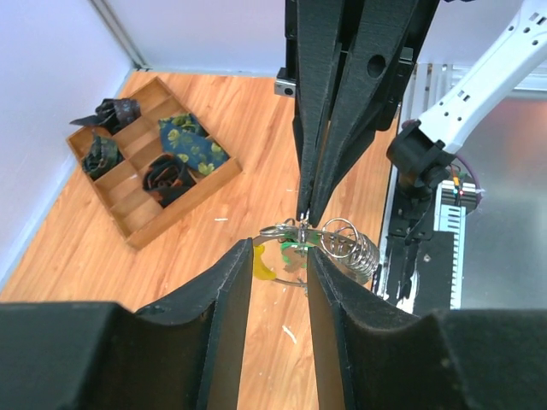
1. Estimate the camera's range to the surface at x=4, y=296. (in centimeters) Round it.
Looks like 66cm.
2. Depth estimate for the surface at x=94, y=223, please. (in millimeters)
It's roughly 701mm from the lens.
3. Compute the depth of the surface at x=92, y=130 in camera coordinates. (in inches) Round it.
The camera is 28in from the surface at x=92, y=130.
